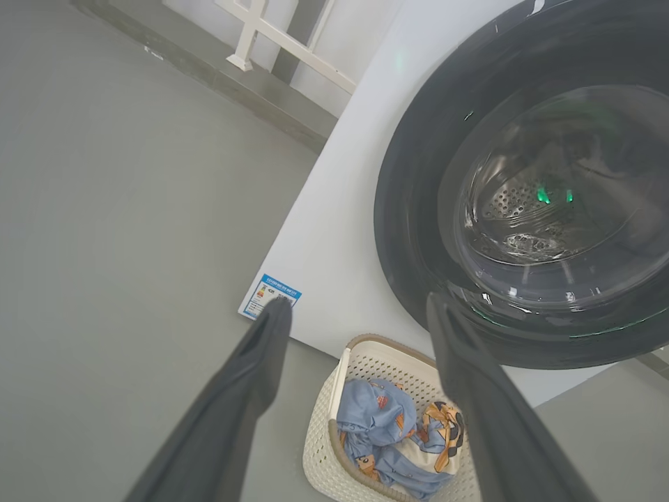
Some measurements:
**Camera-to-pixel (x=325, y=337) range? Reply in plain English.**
That's 59.3 centimetres.

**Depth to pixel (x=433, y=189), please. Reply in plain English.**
Close to 37.7 centimetres.

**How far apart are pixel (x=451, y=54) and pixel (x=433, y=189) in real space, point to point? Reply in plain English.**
13.5 centimetres or so.

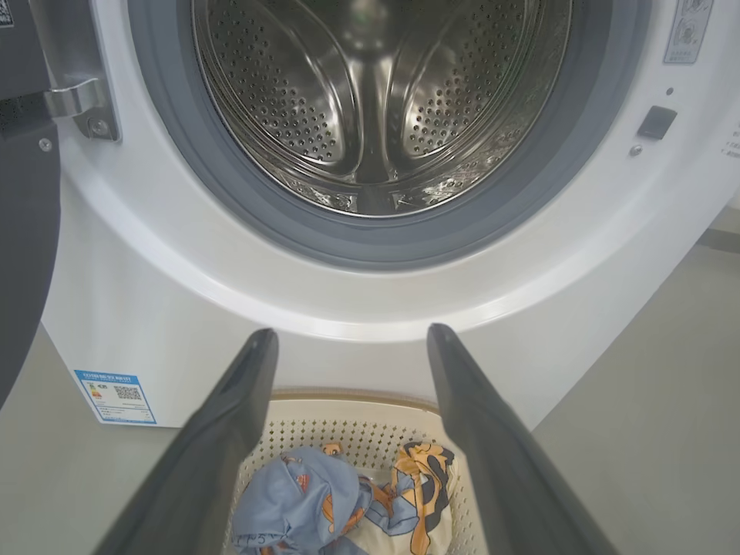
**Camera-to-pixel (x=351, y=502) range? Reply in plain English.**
That's 36.9 centimetres.

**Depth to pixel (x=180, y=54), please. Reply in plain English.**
Close to 21.0 centimetres.

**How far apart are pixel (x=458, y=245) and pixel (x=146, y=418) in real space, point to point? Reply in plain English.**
41.4 centimetres or so.

